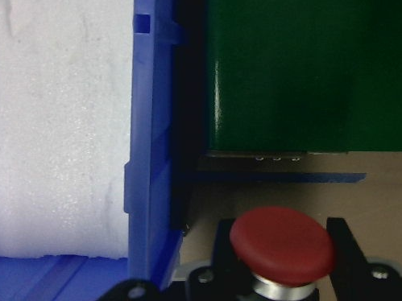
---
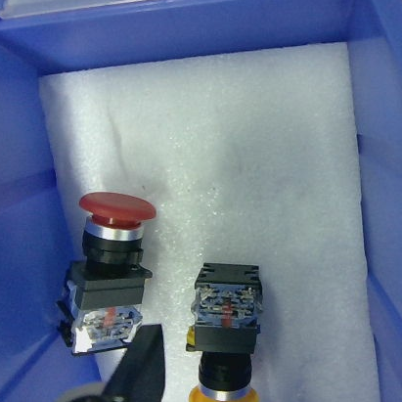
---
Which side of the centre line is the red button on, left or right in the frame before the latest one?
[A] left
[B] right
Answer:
B
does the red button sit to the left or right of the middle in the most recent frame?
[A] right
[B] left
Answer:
B
